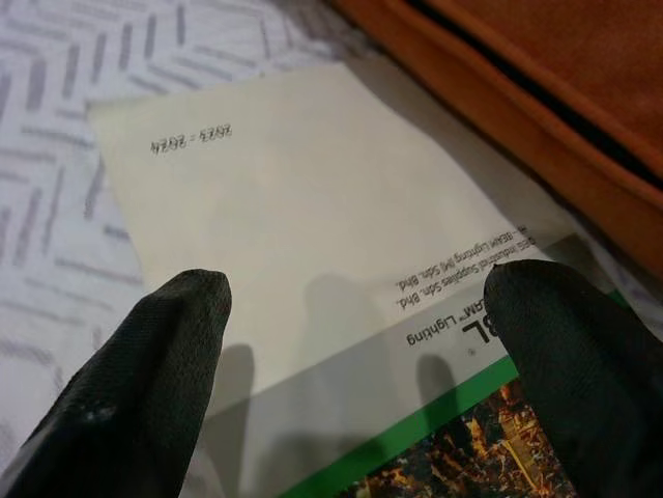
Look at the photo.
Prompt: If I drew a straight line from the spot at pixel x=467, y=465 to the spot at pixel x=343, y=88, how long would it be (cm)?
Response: roughly 18.0 centimetres

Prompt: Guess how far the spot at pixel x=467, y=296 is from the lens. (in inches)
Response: roughly 7.0 inches

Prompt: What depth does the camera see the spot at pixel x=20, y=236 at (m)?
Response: roughly 0.154 metres

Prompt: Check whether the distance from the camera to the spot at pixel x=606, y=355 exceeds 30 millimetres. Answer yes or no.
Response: yes

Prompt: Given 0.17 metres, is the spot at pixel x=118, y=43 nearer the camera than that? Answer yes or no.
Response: no

